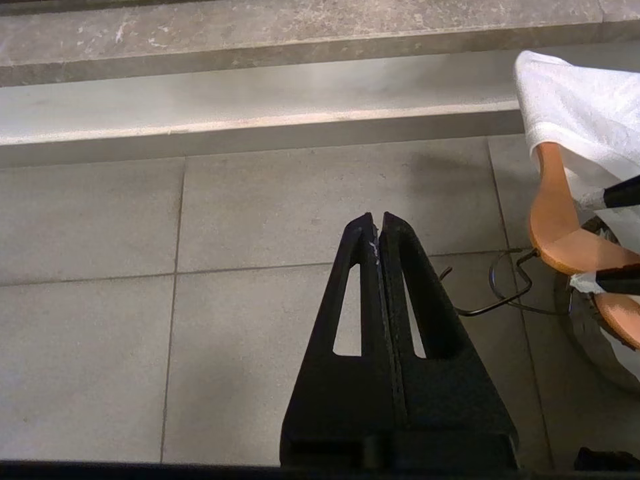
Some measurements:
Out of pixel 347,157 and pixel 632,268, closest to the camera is pixel 632,268.
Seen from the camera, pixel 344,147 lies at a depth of 83 cm.
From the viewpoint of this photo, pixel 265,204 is 80 cm away.
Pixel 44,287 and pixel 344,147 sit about 59 cm from each other.
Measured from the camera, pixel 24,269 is 79 cm away.
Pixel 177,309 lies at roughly 75 cm from the camera.
